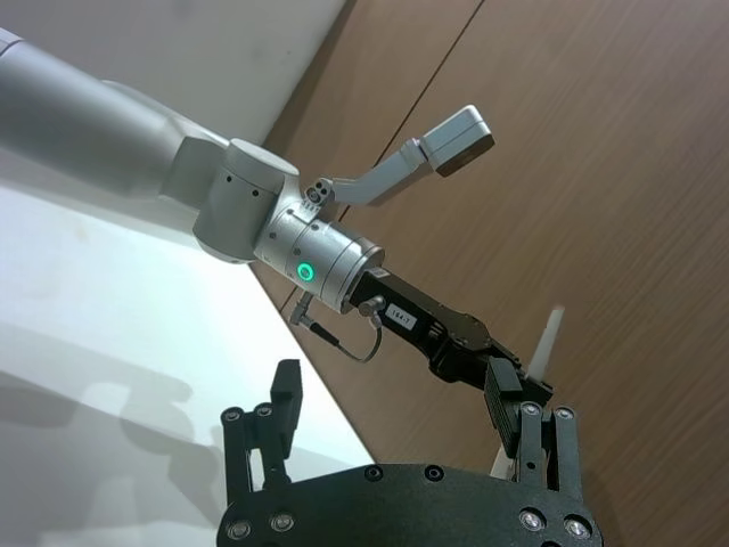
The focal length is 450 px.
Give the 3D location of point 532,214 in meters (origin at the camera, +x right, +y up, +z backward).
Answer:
(0.189, 0.067, -0.509)

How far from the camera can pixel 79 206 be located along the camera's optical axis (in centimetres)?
68.6

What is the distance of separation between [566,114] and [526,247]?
16.0cm

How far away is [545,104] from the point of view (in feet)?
1.738

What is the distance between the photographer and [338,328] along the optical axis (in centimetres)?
67.7

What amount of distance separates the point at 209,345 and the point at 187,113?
0.510 m

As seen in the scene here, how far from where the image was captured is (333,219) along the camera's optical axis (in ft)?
1.093

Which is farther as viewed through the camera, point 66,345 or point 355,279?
point 66,345

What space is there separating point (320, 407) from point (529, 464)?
0.502 m

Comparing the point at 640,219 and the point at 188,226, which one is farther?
the point at 188,226

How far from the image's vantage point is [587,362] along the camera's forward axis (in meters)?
0.434

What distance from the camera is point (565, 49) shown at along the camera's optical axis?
526 mm

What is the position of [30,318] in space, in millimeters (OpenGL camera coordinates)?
(-333, -44, -439)

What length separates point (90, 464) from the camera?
1.139ft

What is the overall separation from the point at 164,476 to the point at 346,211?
1.555 ft

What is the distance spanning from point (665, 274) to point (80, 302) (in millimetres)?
604

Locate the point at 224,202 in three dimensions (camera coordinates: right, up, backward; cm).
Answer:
(-10.2, 5.2, -32.4)

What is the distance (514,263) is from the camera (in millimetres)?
511

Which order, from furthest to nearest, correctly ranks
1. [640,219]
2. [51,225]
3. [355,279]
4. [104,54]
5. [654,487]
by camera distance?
1. [104,54]
2. [51,225]
3. [640,219]
4. [654,487]
5. [355,279]

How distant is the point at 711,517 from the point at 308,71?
0.911m

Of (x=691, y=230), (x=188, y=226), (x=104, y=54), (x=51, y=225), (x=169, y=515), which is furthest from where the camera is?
(x=188, y=226)

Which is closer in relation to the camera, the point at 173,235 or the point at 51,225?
the point at 51,225

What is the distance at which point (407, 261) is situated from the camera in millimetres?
621
